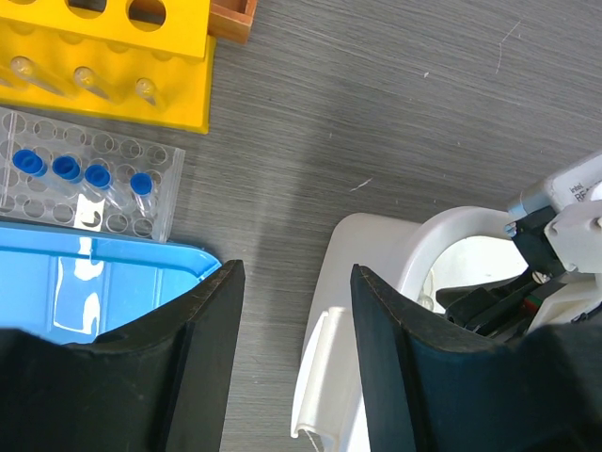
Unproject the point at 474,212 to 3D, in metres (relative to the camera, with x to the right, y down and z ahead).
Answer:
(0.087, -0.008, 0.184)

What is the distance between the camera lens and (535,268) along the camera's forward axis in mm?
171

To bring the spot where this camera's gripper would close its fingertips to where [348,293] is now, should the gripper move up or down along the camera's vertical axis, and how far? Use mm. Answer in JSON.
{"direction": "down", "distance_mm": 32}

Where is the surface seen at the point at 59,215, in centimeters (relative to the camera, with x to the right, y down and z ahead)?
(-19.4, -1.0, 29.4)

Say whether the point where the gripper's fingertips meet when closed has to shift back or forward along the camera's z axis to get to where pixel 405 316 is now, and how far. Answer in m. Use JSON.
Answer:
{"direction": "back", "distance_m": 0.060}

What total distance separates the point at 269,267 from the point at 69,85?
215 mm

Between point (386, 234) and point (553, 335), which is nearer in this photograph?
point (553, 335)

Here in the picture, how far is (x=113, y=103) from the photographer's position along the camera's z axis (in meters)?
0.276

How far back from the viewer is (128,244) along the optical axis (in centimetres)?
30.9

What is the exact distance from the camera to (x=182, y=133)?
31.2cm

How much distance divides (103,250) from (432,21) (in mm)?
362

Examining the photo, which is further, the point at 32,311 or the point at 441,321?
the point at 32,311

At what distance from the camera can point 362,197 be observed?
0.359 m

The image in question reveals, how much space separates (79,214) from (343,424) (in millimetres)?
246

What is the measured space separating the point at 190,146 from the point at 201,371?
26.1 centimetres

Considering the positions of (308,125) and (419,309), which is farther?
(308,125)

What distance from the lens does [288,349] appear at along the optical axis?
0.368 m

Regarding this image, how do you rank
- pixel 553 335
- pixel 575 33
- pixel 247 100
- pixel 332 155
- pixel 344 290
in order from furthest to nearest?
1. pixel 575 33
2. pixel 332 155
3. pixel 247 100
4. pixel 344 290
5. pixel 553 335

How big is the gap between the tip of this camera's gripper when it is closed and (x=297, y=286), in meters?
0.213

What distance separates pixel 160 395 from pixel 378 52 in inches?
13.76

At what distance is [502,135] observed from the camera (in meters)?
0.384

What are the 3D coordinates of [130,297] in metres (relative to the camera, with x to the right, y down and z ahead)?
(-0.147, 0.060, 0.315)

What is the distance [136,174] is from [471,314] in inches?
8.14

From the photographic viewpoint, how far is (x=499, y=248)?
1.329 ft

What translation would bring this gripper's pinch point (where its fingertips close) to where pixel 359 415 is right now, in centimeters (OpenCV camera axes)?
(3.2, 7.9, 3.8)

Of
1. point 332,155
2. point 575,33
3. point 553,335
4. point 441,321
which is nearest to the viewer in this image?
point 553,335

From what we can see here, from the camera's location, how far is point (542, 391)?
38 millimetres
